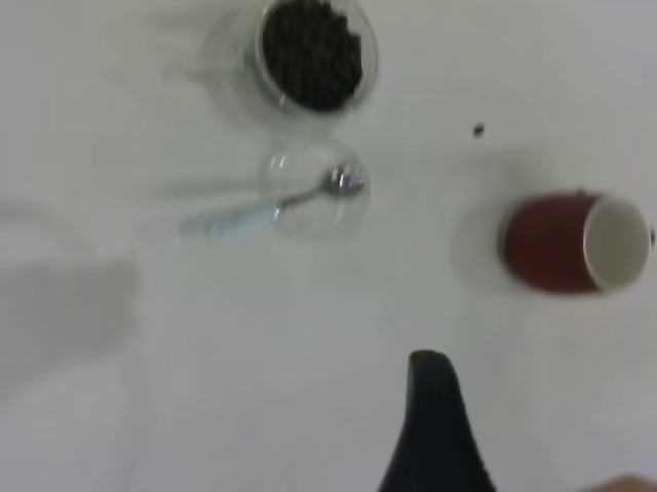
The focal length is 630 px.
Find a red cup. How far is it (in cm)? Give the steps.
Location: (548, 244)
Endpoints: (574, 192), (574, 293)
Size in pixels = 293 − 192 = 101 px
Physical size ≈ 8.3 cm
Distance = focal length × physical size ÷ size in pixels = 630 × 8.3 ÷ 101 = 51.8 cm
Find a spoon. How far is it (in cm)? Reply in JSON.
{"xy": [236, 214], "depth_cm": 46.0}
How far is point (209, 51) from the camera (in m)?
0.448
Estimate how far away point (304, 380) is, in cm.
48.6
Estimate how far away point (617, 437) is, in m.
0.627
